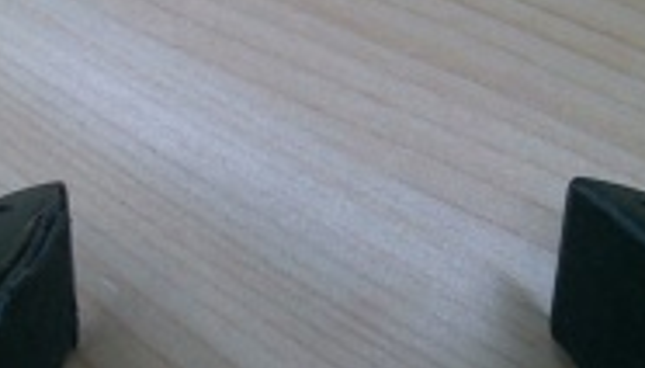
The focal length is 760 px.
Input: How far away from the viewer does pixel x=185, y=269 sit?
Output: About 11.0 cm.
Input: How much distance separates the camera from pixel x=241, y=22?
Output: That's 13.3 cm.
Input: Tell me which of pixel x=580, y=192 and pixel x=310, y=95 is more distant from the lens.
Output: That's pixel x=310, y=95.
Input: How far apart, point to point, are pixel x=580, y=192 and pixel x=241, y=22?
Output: It's about 7.0 cm.
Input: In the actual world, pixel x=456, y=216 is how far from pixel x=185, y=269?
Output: About 4.2 cm.
